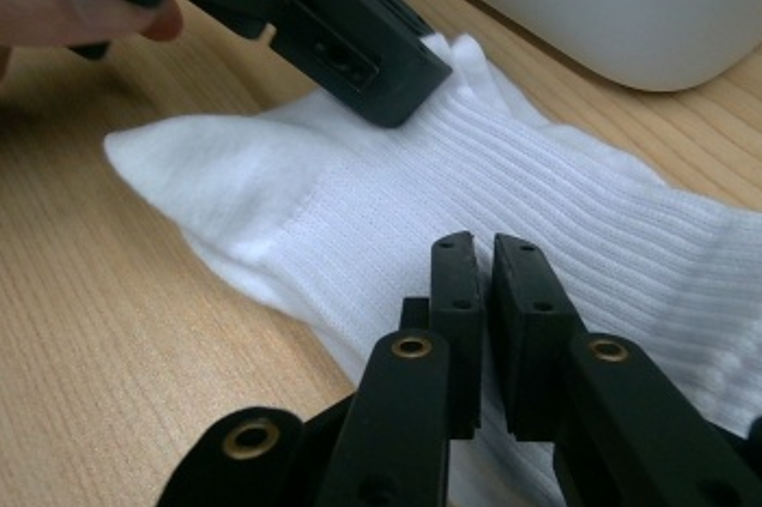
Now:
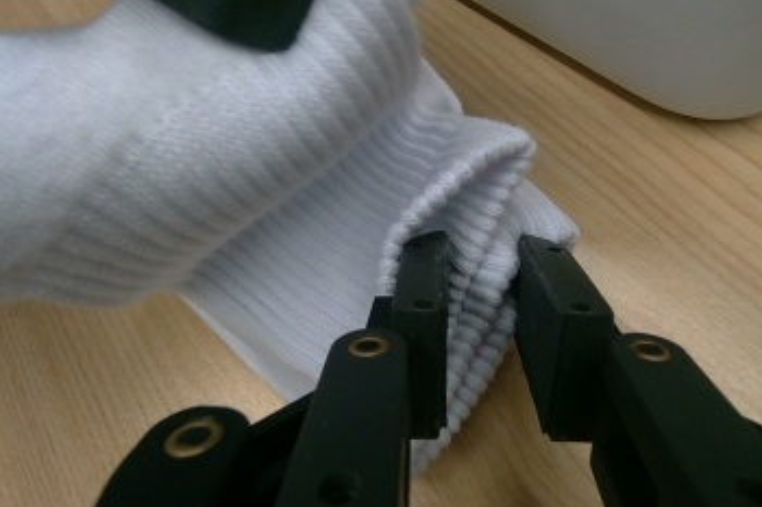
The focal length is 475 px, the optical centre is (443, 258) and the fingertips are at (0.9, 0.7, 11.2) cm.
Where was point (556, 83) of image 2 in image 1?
[511, 52]
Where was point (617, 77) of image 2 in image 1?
[565, 46]
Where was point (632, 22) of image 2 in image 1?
out of view
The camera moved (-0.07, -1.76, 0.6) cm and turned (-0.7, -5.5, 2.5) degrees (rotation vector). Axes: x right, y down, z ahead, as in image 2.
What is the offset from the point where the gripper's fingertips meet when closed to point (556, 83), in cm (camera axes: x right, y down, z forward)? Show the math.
In image 1: (511, 52)
Lens distortion: small
Without the rotation = (511, 52) rotated by (0.7, 5.5, -2.5) degrees = (549, 37)
Disparity in y = 37 - 83 = -46 px
Pixels from centre = 37 - 258 = -221 px
Depth = (focal length * move down - pixels from centre * move ahead) / disparity = (475 * (-1.76) - (-221) * 0.6) / (-46) = (-836 - (-132.6)) / (-46) = -703.4 / (-46) = 15.3 cm
Right of the camera = (x - centre x) * depth / focal length = (556 - 443) * 15.3 / 475 = 3.6 cm
Down from the camera = (y - centre y) * depth / focal length = (83 - 258) * 15.3 / 475 = -5.6 cm
Offset = (right, down, depth) - fingertips = (3.6, -5.6, 15.3) - (0.9, 0.7, 11.2) = (2.7, -6.3, 4.1) cm
Would the fingertips close on that exact spot? no
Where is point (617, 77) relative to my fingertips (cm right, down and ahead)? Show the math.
In image 1: (565, 46)
Lens distortion: small
Without the rotation = (565, 46) rotated by (0.7, 5.5, -2.5) degrees = (606, 26)
Disparity in y = 26 - 77 = -51 px
Pixels from centre = 26 - 258 = -232 px
Depth = (focal length * move down - pixels from centre * move ahead) / disparity = (475 * (-1.76) - (-232) * 0.6) / (-51) = (-836 - (-139.2)) / (-51) = -696.8 / (-51) = 13.7 cm
Right of the camera = (x - centre x) * depth / focal length = (617 - 443) * 13.7 / 475 = 5.0 cm
Down from the camera = (y - centre y) * depth / focal length = (77 - 258) * 13.7 / 475 = -5.2 cm
Offset = (right, down, depth) - fingertips = (5.0, -5.2, 13.7) - (0.9, 0.7, 11.2) = (4.1, -5.9, 2.5) cm
Would the fingertips close on that exact spot? no
